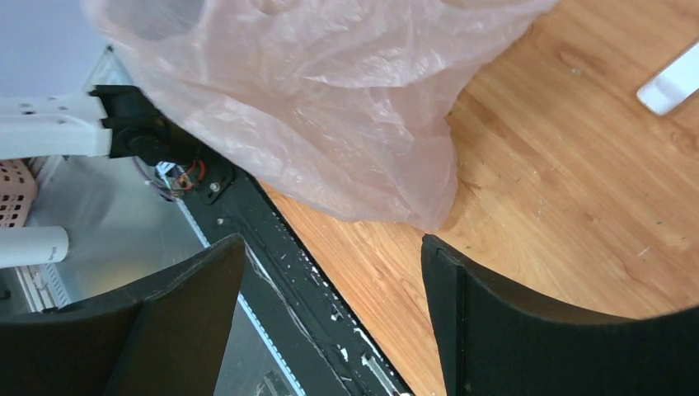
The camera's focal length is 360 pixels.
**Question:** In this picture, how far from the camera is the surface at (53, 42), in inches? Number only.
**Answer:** 23.9

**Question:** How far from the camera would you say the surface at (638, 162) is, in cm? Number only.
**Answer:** 32.3

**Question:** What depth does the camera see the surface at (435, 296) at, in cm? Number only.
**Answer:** 12.6

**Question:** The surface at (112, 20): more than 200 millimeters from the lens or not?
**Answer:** yes

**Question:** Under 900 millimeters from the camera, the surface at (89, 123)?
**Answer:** yes

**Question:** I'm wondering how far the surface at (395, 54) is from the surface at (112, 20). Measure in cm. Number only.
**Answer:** 21.5

